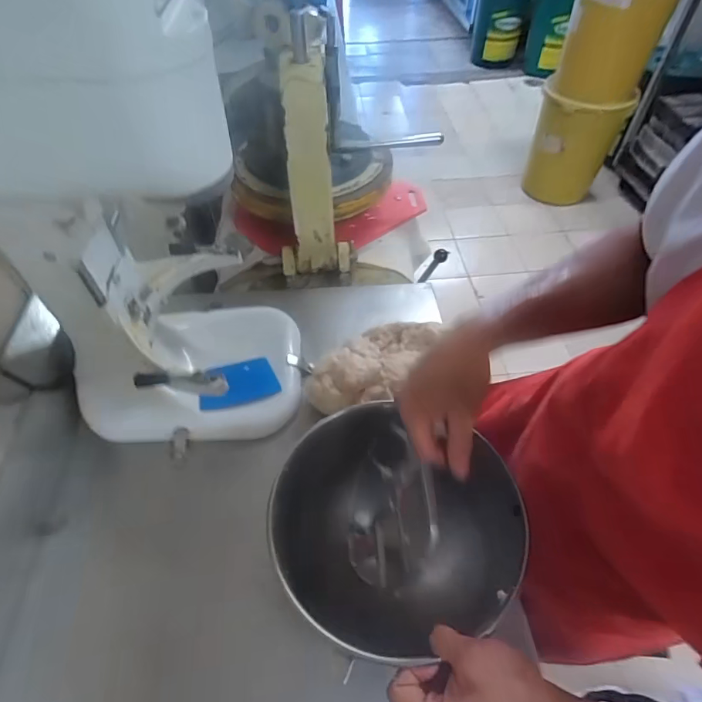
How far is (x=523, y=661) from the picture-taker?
31.4 cm

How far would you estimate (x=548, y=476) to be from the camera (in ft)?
1.550

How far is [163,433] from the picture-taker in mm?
676

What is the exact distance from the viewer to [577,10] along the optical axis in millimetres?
1865

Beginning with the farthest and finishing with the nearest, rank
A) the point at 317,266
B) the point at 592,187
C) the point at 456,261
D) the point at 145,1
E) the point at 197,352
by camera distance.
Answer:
the point at 592,187
the point at 456,261
the point at 317,266
the point at 197,352
the point at 145,1

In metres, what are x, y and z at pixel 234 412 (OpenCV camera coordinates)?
(-0.190, 0.100, 0.695)

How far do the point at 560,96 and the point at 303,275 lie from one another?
189.4 centimetres

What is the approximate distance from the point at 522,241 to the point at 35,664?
233.4 cm

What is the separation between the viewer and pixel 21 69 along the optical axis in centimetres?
32.7

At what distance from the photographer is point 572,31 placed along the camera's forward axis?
6.321 ft

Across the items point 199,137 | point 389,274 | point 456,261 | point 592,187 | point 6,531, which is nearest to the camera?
point 199,137

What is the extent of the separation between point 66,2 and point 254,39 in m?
0.630

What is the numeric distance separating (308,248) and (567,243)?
179.1cm

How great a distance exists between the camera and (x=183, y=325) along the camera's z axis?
0.784 metres

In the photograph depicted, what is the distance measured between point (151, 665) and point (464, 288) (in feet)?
5.888

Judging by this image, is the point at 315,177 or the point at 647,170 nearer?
the point at 315,177

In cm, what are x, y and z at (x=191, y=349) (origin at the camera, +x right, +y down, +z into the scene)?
(-27.6, -0.2, 74.1)

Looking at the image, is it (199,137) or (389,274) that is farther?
(389,274)

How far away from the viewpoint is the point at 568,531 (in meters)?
0.454

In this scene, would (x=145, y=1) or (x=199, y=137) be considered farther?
(x=199, y=137)

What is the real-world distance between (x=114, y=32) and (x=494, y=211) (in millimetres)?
2314

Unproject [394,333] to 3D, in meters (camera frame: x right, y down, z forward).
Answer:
(0.075, -0.030, 0.741)

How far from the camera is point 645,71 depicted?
6.802 feet
